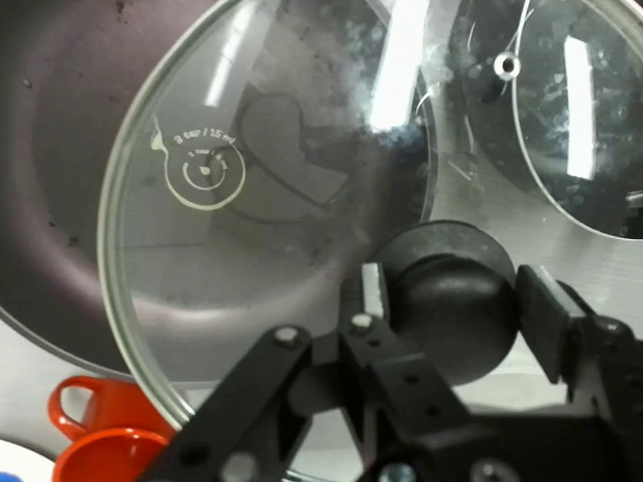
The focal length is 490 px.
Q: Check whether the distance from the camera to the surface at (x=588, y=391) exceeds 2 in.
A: yes
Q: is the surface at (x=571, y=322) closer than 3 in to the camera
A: no
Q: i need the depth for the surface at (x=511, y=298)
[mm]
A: approximately 158 mm
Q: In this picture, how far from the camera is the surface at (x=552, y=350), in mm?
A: approximately 134 mm
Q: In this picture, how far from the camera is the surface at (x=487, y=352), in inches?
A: approximately 6.1 in
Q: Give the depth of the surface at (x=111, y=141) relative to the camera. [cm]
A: approximately 34.5 cm
